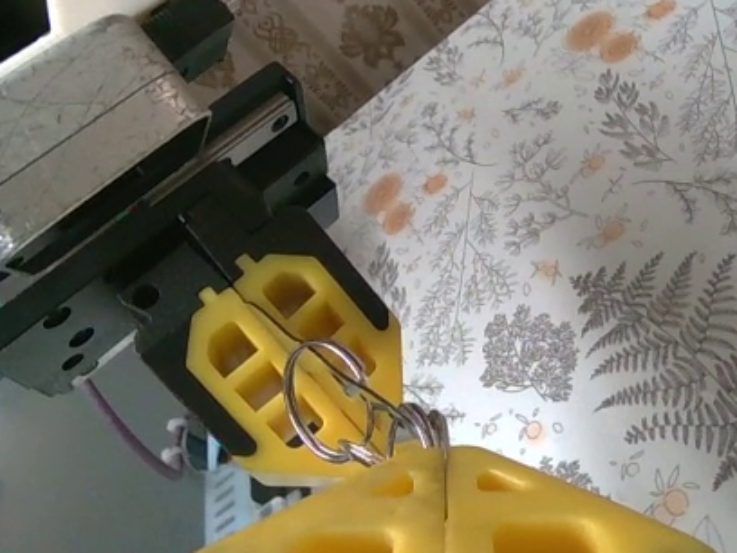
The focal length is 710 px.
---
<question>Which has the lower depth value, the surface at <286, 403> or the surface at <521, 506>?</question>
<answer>It looks like the surface at <521, 506> is nearer.</answer>
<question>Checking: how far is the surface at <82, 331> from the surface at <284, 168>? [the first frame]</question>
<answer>Close to 67 mm.</answer>
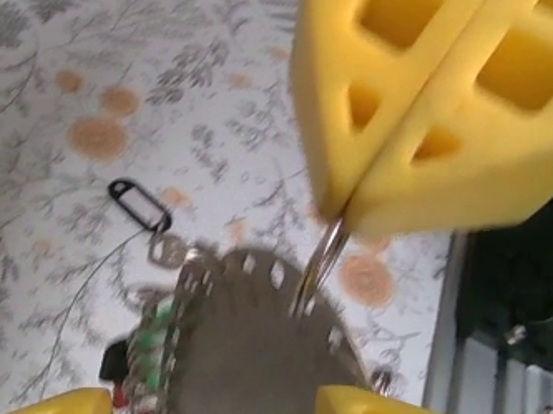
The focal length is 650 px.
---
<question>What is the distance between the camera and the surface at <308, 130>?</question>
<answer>Around 100 mm.</answer>
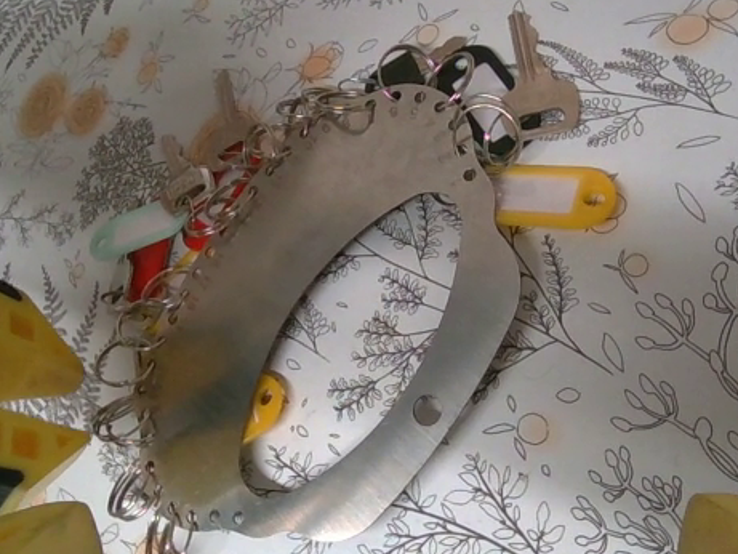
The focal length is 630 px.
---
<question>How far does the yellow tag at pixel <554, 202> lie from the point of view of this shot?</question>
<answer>190 mm from the camera.</answer>
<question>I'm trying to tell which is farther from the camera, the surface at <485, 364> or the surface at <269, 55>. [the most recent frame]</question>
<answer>The surface at <269, 55> is the farther one.</answer>
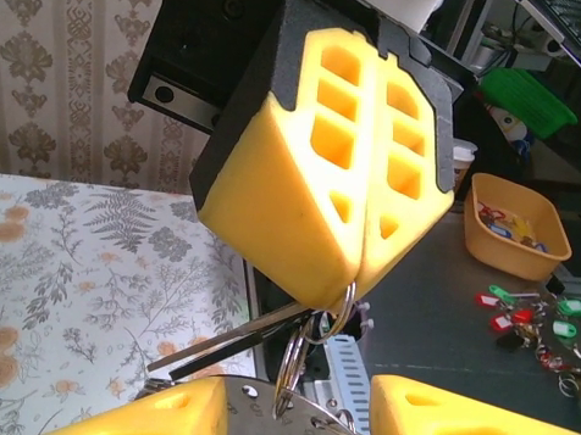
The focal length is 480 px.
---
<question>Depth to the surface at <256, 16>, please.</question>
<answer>The depth is 132 mm.</answer>
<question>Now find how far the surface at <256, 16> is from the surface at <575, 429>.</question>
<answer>~626 mm</answer>
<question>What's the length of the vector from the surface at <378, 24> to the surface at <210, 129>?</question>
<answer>66 mm or so.</answer>
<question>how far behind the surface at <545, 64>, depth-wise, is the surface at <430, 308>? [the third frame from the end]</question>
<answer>Around 354 mm deeper.</answer>
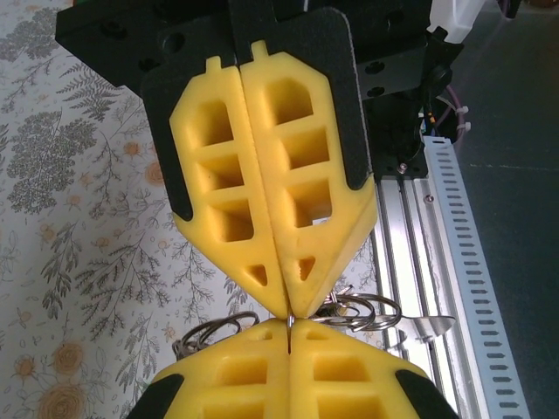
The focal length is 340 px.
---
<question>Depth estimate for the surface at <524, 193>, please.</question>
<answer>I'd say 437 mm.</answer>
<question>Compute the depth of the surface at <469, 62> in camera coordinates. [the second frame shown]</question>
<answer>89 mm, roughly.</answer>
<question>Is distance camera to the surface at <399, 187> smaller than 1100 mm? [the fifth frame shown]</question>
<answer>Yes.</answer>
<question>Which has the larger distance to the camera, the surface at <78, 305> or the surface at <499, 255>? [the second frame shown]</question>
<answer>The surface at <499, 255> is the more distant one.</answer>
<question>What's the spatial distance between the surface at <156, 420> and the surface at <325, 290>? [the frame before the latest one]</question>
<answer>37 mm or so.</answer>
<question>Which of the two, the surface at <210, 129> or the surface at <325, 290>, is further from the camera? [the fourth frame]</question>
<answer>That would be the surface at <210, 129>.</answer>
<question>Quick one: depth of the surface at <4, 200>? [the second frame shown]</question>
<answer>Roughly 372 mm from the viewpoint.</answer>
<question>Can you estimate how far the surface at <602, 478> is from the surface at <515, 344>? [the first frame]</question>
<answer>94 mm or so.</answer>
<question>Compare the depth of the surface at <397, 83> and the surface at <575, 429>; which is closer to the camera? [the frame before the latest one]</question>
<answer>The nearer one is the surface at <397, 83>.</answer>
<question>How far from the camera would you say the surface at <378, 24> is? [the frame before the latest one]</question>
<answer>The depth is 126 mm.</answer>
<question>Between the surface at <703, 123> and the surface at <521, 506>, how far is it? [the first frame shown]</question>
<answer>I'd say 377 mm.</answer>
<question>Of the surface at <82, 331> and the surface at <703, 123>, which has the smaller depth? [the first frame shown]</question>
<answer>The surface at <82, 331>, it seems.</answer>
